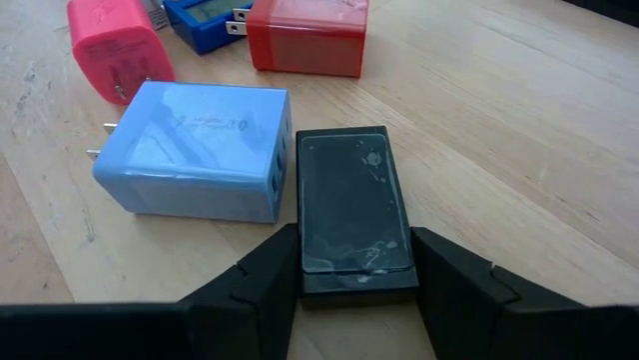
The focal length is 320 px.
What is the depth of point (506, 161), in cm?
12.4
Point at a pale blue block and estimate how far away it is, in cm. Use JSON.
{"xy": [195, 150], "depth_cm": 9.4}
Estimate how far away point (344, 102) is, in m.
0.14
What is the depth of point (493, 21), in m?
0.17
